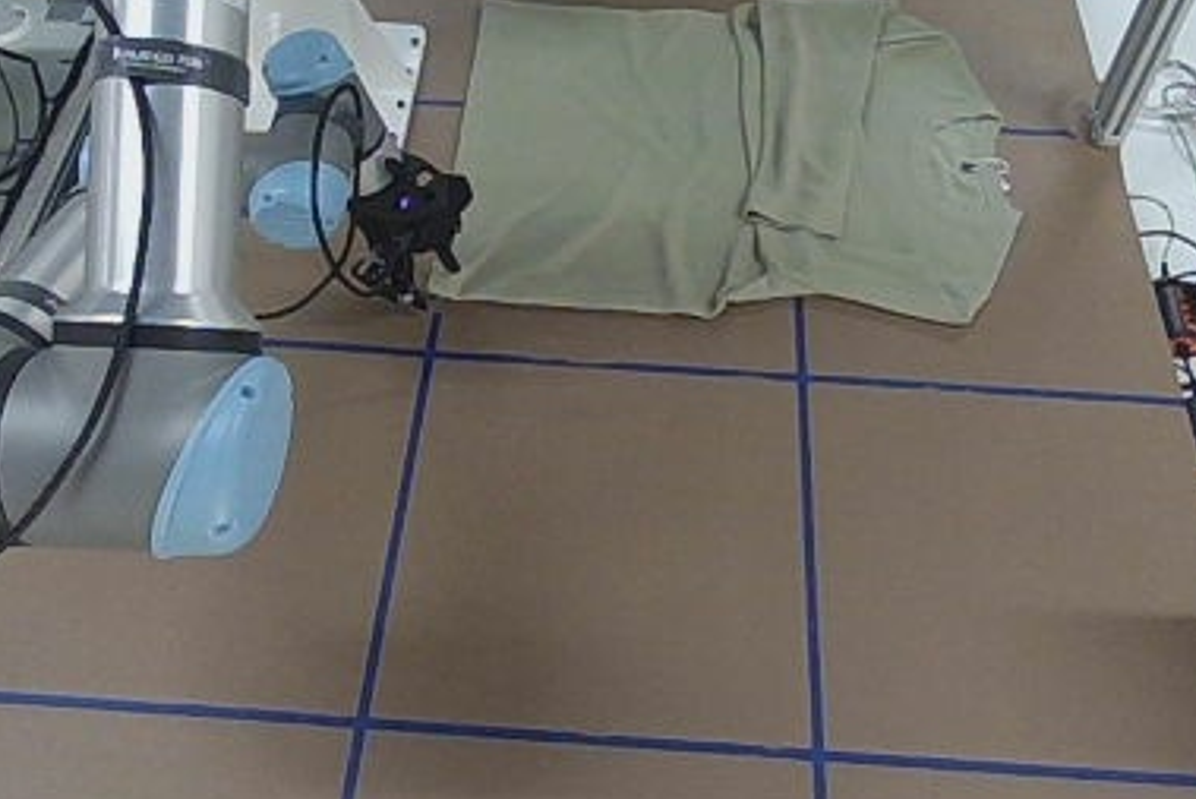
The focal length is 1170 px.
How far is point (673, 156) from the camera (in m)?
1.421
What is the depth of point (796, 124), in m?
1.450
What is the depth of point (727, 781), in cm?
98.9
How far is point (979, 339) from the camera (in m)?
1.265
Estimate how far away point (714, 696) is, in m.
1.034
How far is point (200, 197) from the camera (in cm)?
65.5
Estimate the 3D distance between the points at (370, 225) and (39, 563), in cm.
45.0
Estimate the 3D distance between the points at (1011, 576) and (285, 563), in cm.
68.8
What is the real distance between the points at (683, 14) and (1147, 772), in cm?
107.3
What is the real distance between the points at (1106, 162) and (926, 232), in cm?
26.0
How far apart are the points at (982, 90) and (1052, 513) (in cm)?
61.3
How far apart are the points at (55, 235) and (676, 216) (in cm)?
72.2
